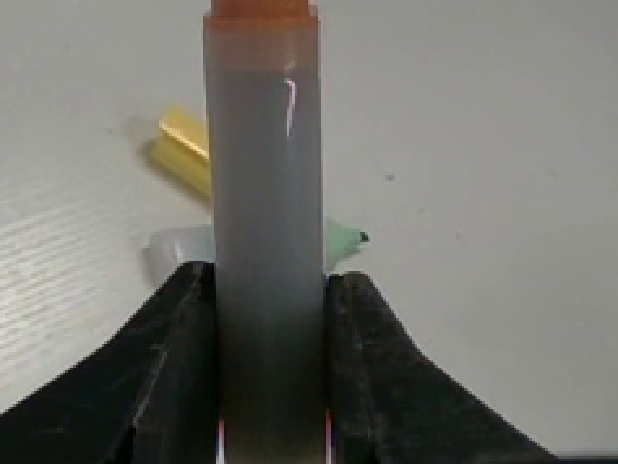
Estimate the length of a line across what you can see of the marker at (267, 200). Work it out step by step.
Real size ≈ 1.3 cm
Opposite edges: (214, 202), (319, 199)
Size in pixels = √((319 − 214)² + (202 − 199)²) = 105 px
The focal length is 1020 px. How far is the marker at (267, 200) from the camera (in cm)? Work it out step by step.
Distance from the camera = focal length × real size / size in pixels = 1020 × 1.3 / 105 = 12.6 cm
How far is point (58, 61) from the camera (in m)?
0.424
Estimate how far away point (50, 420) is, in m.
0.089
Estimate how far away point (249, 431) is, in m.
0.123
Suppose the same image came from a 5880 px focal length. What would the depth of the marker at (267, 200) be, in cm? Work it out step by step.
Distance from the camera = focal length × real size / size in pixels = 5880 × 1.3 / 105 = 72.8 cm
